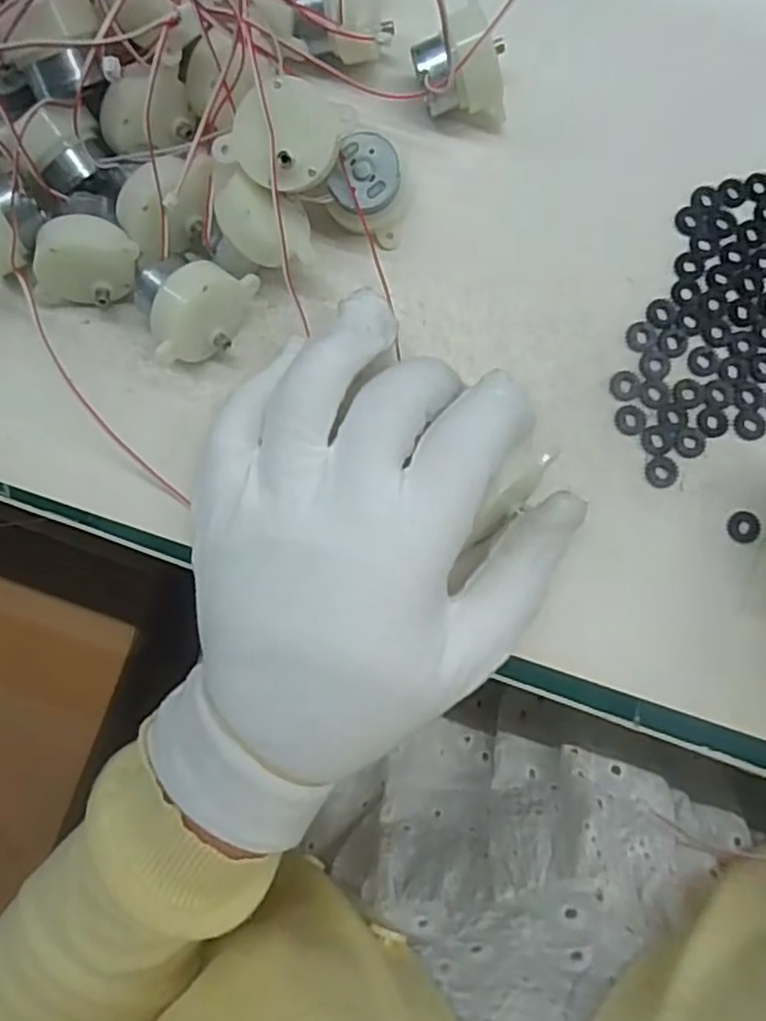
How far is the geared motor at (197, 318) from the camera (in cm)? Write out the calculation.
Edges: (135, 290), (258, 290)
True span ≈ 4.1 cm
Span in pixels = 258 − 135 = 123 px
Focal length ≈ 690 px
Distance = focal length × true span / span in pixels = 690 × 4.1 / 123 = 23.0 cm
